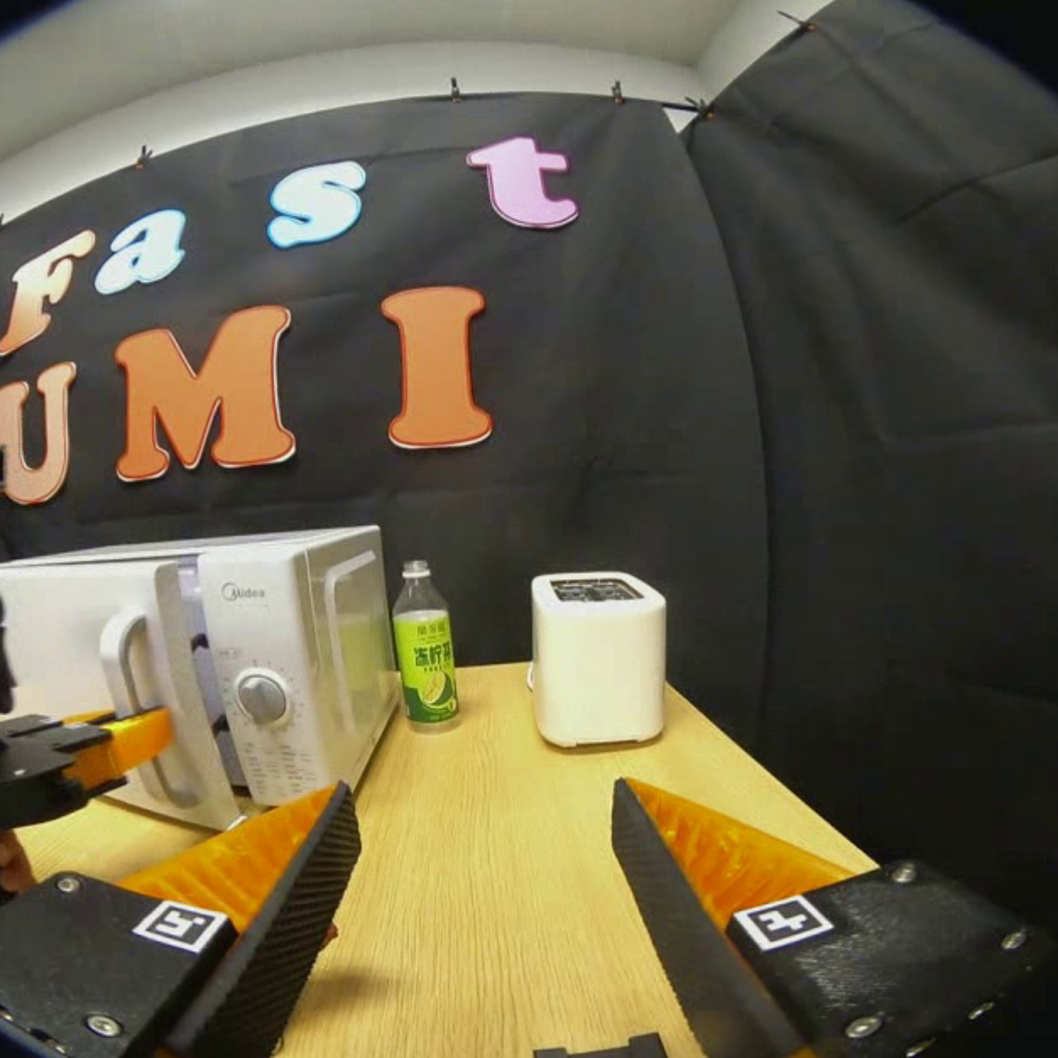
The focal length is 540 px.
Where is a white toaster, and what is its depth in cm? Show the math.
Location: (597, 656)
Edges: (533, 659), (666, 659)
Apparent size = 666 - 533 = 133 px
True size ~ 12.4 cm
Depth = focal length * true size / apparent size = 540 * 12.4 / 133 = 50.3 cm
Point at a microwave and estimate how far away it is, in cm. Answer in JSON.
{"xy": [301, 639], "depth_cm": 35.9}
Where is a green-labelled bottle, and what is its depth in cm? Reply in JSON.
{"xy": [423, 648], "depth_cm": 56.1}
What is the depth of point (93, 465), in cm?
79.1
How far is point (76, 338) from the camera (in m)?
0.758
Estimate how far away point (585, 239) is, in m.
0.758
